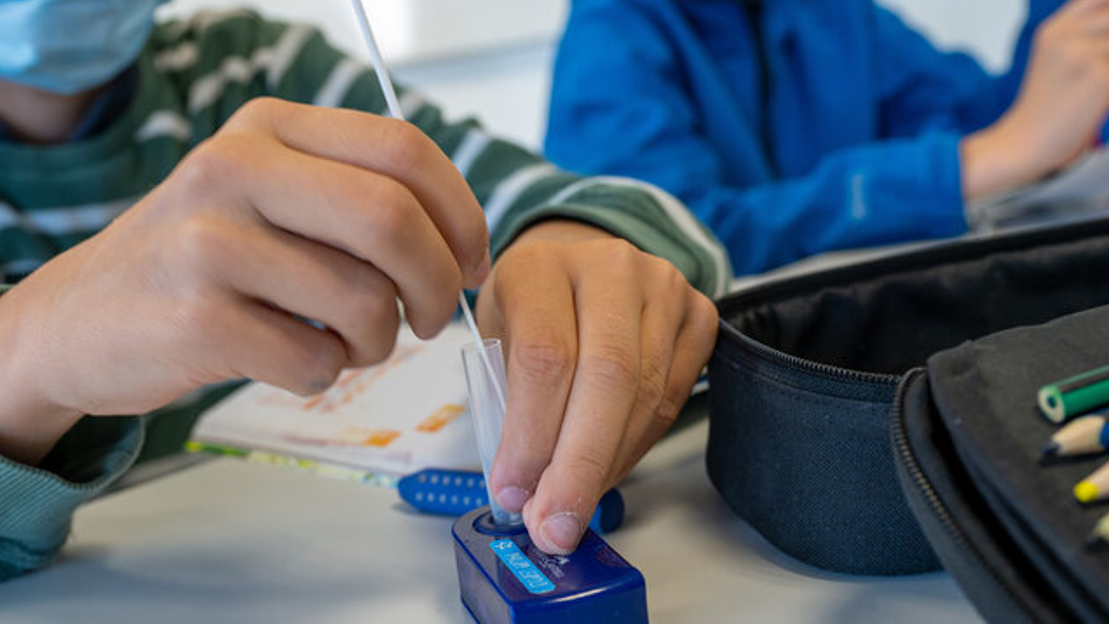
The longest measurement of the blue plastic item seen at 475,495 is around 0.076 m.
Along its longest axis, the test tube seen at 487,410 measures 0.054 m.
